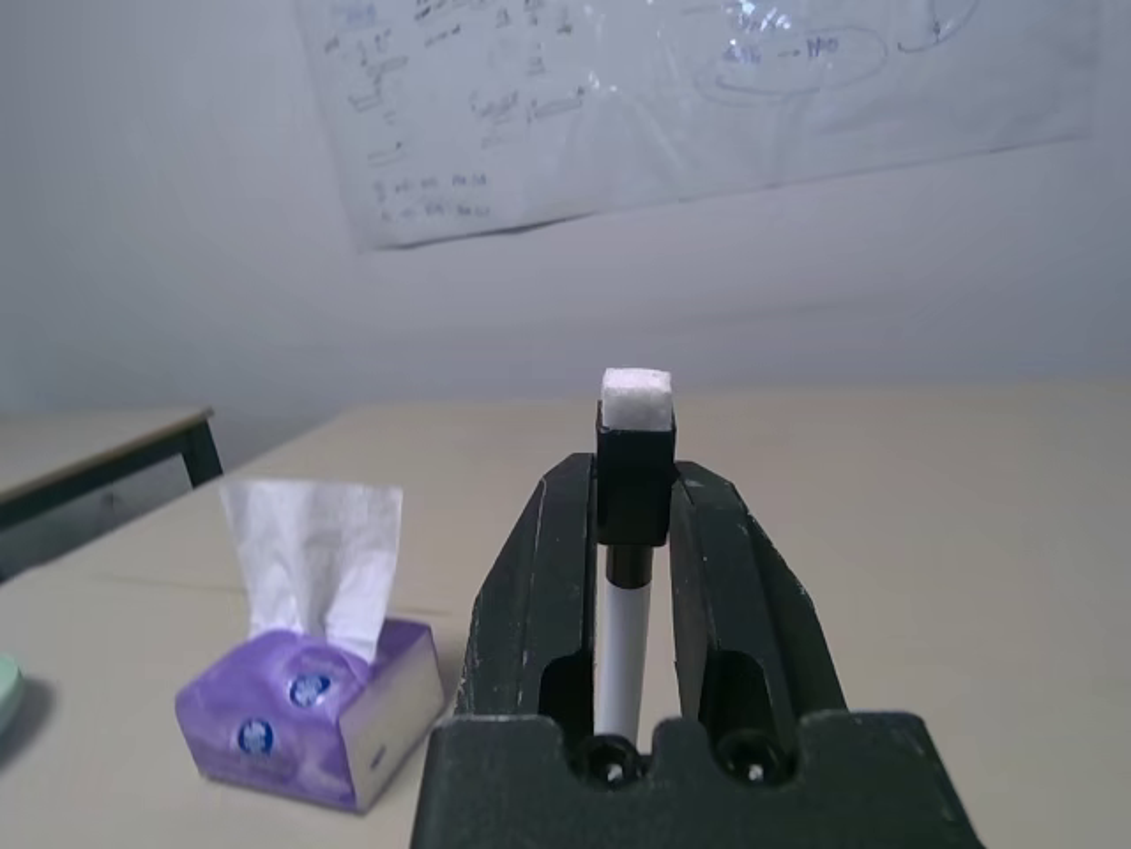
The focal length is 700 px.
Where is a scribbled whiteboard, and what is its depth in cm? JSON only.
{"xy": [705, 105], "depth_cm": 132.6}
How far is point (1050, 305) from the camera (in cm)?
125.6
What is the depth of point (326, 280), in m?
1.702
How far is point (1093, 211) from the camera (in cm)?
119.5
